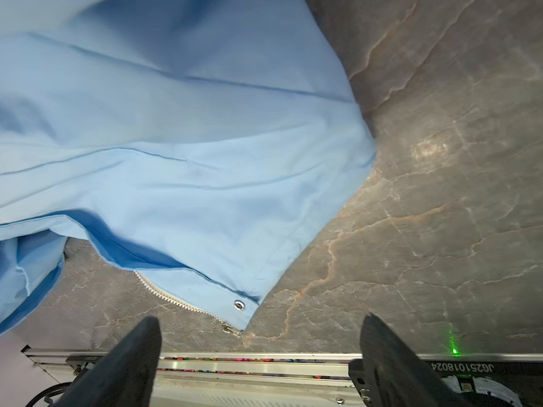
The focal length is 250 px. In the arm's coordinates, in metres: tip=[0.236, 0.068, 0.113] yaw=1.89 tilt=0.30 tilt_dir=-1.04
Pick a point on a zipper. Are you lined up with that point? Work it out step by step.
Zipper: at (227, 328)
Spot straight below the gripper: (294, 201)
Offset right in the image: about -0.065 m
Offset up in the image: about -0.185 m
Image right, in the arm's axes = (cos(yaw), sin(yaw)) = (cos(1.89), sin(1.89)) = (-0.314, 0.949)
Image up, in the arm's axes = (-sin(yaw), cos(yaw)) = (-0.949, -0.314)
Move = offset right * image right + offset up * image up = -0.065 * (-0.314, 0.949) + (-0.185) * (-0.949, -0.314) = (0.196, -0.004) m
Goal = tip + move = (0.236, 0.068) + (0.196, -0.004) = (0.432, 0.064) m
Distance to move = sqrt(0.196^2 + (-0.004)^2) = 0.196 m
Lined up (within 0.02 m)? 0.196 >= 0.02, so no
